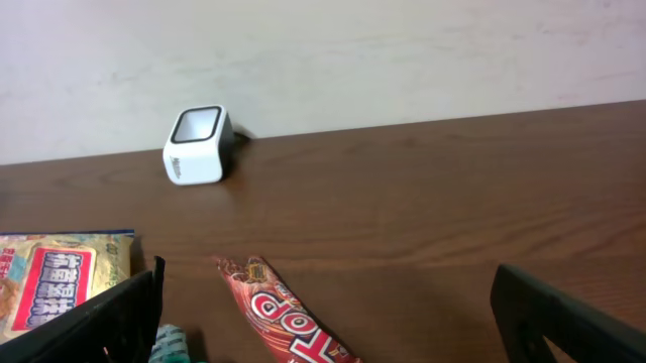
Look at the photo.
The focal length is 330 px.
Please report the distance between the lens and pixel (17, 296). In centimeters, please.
Estimated at 25.4 cm.

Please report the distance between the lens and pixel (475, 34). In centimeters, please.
Estimated at 50.1 cm.

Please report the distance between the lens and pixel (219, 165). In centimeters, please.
Estimated at 47.8 cm.

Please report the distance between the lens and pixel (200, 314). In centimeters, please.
Estimated at 29.4 cm.

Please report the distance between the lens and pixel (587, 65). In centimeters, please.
Estimated at 51.3 cm.

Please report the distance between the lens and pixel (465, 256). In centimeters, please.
Estimated at 30.7 cm.

